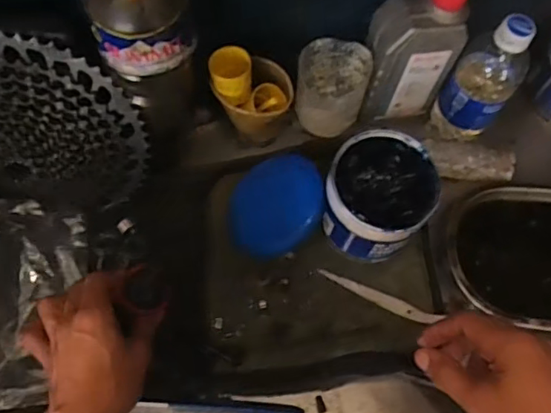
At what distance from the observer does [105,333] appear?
45.1 cm

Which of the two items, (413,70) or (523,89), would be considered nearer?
(413,70)

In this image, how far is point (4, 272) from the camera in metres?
0.515

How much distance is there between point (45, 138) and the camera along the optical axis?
1.576ft

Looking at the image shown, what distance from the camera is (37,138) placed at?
1.567ft

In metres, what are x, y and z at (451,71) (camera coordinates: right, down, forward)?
(0.180, -0.137, 0.584)

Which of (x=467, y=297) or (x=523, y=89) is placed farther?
(x=523, y=89)

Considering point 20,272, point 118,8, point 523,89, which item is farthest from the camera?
point 523,89

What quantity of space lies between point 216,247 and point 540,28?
410 millimetres

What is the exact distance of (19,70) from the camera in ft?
1.499

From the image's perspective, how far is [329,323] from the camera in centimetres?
54.5

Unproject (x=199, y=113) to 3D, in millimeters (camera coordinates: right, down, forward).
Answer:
(-85, -104, 639)

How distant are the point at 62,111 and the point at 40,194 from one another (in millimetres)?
104

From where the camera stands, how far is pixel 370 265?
0.574 meters

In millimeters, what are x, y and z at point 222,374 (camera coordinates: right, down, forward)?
(-48, 153, 522)

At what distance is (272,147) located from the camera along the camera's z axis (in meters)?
0.634

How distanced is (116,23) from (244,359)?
0.308 m

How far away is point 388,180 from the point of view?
22.36 inches

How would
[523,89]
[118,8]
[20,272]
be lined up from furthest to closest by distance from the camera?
[523,89], [20,272], [118,8]

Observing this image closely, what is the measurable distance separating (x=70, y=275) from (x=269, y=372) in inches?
8.15

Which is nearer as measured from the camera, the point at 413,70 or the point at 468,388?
the point at 468,388

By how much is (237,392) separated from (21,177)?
0.268 metres

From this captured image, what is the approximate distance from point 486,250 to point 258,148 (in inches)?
10.30
